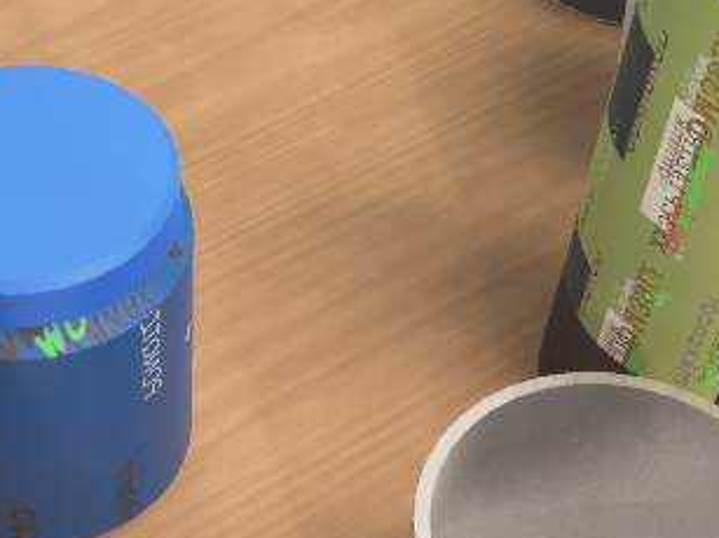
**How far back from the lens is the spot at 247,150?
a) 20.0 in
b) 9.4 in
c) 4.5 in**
a

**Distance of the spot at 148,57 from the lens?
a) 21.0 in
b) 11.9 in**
a

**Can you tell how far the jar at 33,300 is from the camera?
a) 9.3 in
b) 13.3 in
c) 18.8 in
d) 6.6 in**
b

